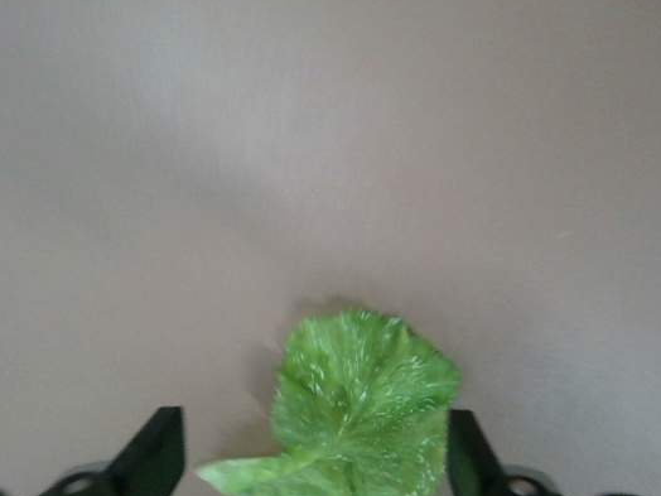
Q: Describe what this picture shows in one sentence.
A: A green, glossy leaf that looks like lettuce sits between two black gripper fingers in front of a plain greyish-beige surface.
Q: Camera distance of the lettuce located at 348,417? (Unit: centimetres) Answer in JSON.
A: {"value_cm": 29.5}
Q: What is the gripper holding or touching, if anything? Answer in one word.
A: Leaf
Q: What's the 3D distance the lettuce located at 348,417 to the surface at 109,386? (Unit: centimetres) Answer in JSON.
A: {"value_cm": 15.3}
